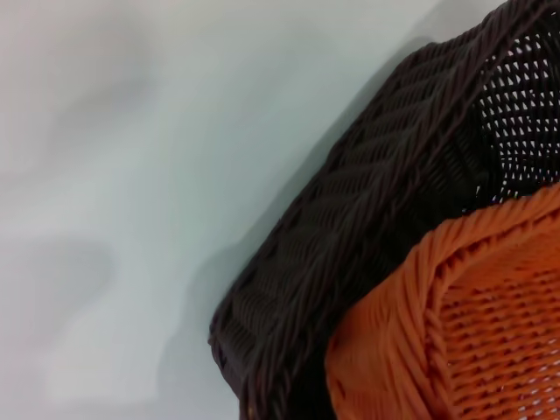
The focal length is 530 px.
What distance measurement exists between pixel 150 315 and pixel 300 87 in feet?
0.487

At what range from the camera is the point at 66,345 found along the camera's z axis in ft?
0.798

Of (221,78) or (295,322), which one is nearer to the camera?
(295,322)

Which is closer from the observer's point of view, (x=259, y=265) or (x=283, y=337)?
(x=283, y=337)

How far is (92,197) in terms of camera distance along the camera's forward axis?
0.238 metres

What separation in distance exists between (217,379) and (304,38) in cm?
19.8

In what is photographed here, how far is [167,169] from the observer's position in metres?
0.259

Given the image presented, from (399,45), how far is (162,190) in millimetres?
187

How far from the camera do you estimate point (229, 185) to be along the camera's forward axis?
11.15 inches

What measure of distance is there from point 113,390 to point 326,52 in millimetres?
215

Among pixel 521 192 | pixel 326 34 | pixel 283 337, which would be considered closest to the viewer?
pixel 283 337

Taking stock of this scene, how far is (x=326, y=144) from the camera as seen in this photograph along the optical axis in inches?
12.65

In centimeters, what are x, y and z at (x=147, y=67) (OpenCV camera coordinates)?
(-6.3, -6.6, 24.3)

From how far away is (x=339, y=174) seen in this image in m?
0.286

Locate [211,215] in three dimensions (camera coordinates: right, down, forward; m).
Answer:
(-0.039, 0.002, 0.279)

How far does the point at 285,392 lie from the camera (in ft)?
0.655

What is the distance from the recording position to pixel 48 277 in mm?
233

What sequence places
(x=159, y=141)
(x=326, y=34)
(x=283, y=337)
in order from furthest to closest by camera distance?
(x=326, y=34) → (x=159, y=141) → (x=283, y=337)

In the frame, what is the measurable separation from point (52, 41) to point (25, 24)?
0.011m

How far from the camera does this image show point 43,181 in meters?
0.224

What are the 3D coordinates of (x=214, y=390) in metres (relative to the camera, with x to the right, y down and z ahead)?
(-0.040, 0.102, 0.302)

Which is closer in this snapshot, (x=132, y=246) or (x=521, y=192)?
(x=132, y=246)

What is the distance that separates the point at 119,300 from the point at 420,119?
165mm
